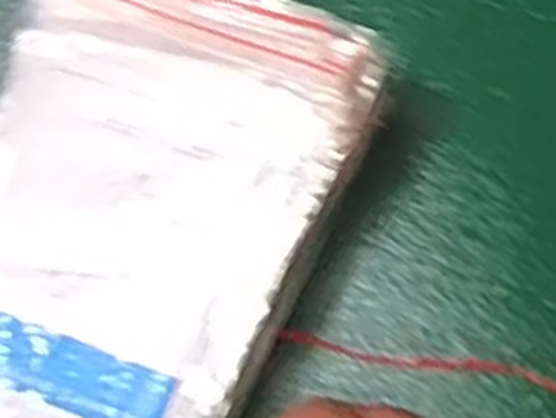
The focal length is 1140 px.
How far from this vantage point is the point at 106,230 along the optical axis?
1.973ft

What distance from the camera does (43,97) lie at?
0.616 metres

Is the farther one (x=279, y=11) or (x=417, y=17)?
(x=417, y=17)

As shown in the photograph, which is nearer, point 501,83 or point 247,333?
point 247,333

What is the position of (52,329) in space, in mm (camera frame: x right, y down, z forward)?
(-113, 61, 605)

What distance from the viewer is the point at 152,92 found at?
0.598 m

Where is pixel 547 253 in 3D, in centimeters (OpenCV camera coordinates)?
(14.9, 2.5, 62.4)

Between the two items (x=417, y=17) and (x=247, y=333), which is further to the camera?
(x=417, y=17)

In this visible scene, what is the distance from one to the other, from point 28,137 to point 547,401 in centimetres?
30.6

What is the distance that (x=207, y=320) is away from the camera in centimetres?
58.0

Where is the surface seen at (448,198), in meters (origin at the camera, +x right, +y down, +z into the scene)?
(0.095, -0.006, 0.631)

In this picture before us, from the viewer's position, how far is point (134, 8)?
0.596 m

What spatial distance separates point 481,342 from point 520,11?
0.629ft

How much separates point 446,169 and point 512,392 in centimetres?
12.7

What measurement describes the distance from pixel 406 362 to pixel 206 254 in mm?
123

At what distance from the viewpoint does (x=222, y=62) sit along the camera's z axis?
58.6cm

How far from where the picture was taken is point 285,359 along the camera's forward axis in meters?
0.618

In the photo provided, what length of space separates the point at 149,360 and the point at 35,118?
14.2 cm

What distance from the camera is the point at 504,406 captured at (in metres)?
0.595

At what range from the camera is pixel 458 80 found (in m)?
0.638

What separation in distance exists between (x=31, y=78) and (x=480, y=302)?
0.882ft
